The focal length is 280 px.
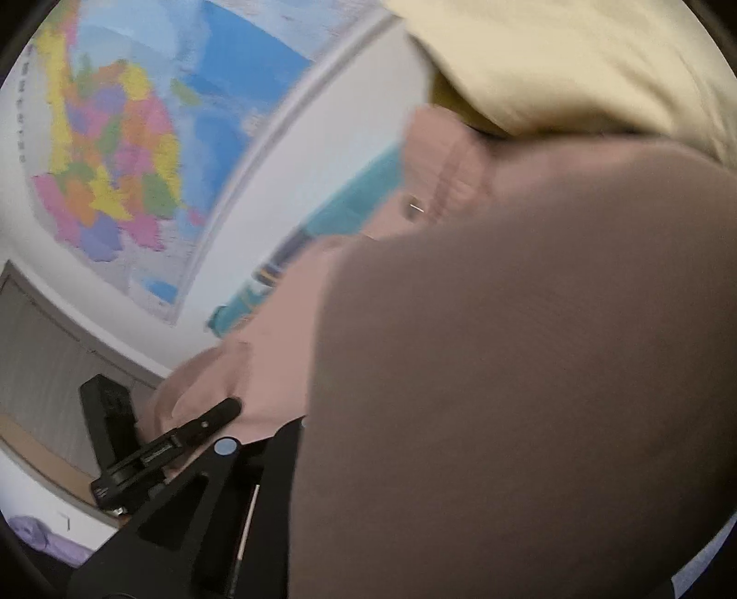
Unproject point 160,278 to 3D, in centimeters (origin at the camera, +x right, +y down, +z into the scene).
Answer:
(-47.3, -4.5, 53.2)

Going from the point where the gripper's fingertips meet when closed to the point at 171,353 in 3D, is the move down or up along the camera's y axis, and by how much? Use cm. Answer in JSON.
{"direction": "down", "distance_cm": 17.7}

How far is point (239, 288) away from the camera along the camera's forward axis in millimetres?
529

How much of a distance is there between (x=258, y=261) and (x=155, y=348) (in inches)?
32.81

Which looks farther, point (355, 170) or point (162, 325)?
point (162, 325)

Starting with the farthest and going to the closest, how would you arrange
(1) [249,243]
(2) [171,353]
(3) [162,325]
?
(2) [171,353]
(3) [162,325]
(1) [249,243]

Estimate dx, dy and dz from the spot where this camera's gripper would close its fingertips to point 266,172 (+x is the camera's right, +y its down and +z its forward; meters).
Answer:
(-0.126, -0.193, 0.187)

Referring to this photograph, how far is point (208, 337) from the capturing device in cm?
72.9

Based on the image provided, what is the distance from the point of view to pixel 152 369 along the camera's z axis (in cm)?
102.2

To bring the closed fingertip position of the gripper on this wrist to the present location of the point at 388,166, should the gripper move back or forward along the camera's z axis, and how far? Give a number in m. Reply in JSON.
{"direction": "forward", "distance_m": 0.145}

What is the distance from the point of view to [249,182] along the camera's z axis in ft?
1.084

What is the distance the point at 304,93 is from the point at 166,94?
0.187 m

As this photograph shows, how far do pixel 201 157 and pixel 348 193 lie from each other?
21.0cm

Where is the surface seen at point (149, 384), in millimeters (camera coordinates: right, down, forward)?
(-1001, 396, 987)

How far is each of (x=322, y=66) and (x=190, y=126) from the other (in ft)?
0.611

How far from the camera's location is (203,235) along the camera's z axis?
42.1 centimetres

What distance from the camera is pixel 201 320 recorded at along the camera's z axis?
0.654 meters

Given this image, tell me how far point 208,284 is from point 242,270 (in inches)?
4.61

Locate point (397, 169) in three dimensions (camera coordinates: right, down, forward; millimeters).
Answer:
(31, -131, 270)

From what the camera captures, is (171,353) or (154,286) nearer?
(154,286)

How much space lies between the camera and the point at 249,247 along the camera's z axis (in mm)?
434

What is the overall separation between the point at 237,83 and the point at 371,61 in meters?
0.145

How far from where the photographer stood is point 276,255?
42.8cm

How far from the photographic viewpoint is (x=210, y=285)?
53.5 cm

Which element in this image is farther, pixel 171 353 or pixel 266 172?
pixel 171 353

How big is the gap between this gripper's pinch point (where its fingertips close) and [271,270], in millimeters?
368

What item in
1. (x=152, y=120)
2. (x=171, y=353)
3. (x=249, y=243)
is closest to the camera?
(x=152, y=120)
